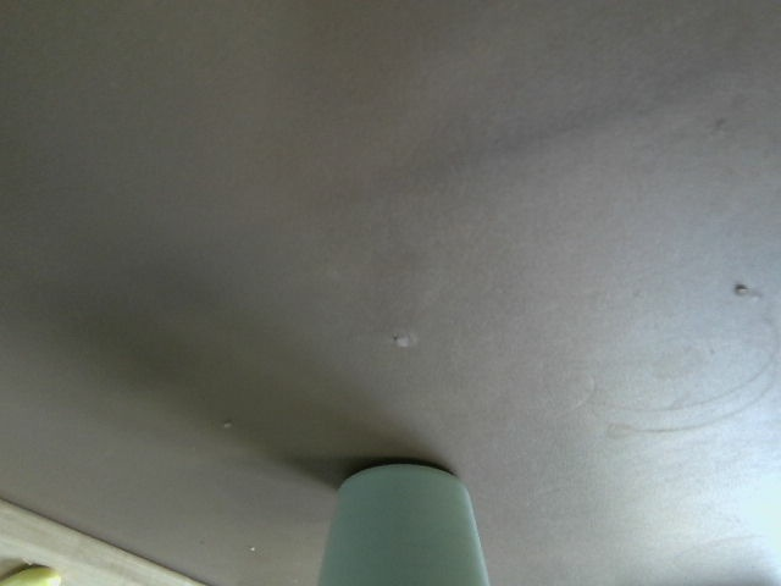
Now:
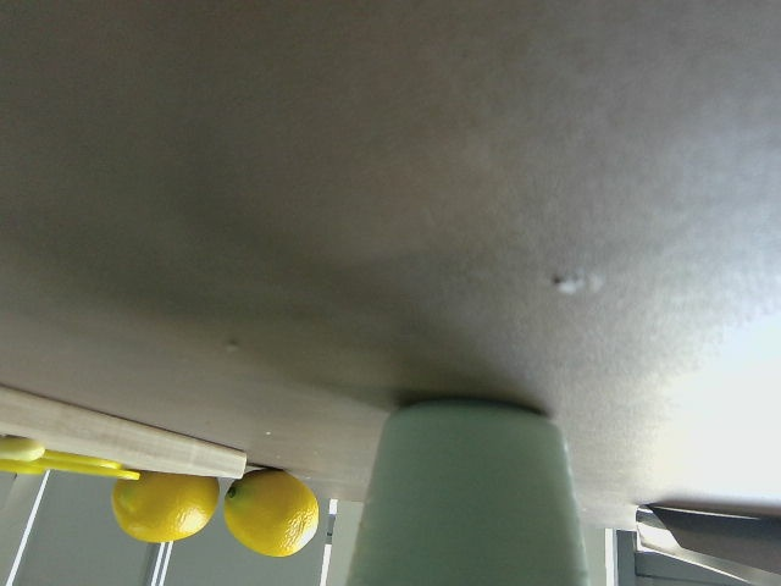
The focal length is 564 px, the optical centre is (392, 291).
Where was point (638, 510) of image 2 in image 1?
out of view
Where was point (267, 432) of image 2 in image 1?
[254, 550]
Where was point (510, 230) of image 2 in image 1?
[359, 308]
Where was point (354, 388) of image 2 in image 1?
[313, 465]
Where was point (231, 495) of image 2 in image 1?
out of view
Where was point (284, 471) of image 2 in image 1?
out of view
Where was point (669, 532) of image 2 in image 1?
out of view
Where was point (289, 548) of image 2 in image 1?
out of view
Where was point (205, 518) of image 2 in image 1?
out of view
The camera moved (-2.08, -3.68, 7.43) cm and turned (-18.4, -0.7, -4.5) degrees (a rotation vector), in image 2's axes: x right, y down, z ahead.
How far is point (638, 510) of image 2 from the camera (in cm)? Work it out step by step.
Match in image 1: out of view, so can't triangulate
Depth ~ 40.2 cm
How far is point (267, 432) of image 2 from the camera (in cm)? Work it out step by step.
Match in image 1: (254, 550)
Lens distortion: small
Corrected for the turn = (254, 550) rotated by (18.4, 0.7, 4.5) degrees = (261, 343)
Parallax in y = 343 - 432 = -89 px
Pixels from centre = 343 - 291 = 52 px
Depth = (focal length * move down - pixels from centre * move ahead) / parallax = (564 * (-3.68) - 52 * 7.43) / (-89) = (-2075.52 - 386.36) / (-89) = -2461.88 / (-89) = 27.7 cm
